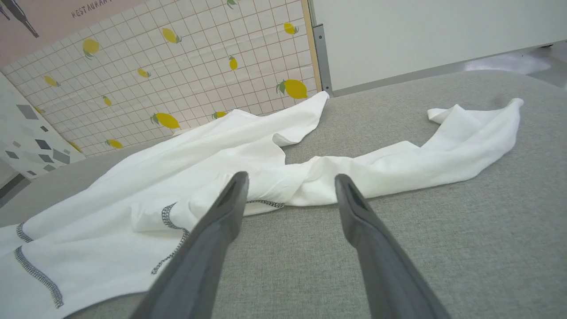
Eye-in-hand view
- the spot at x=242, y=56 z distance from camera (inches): 31.5
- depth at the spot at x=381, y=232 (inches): 2.9
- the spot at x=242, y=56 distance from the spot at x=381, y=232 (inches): 33.4
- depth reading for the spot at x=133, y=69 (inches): 32.9
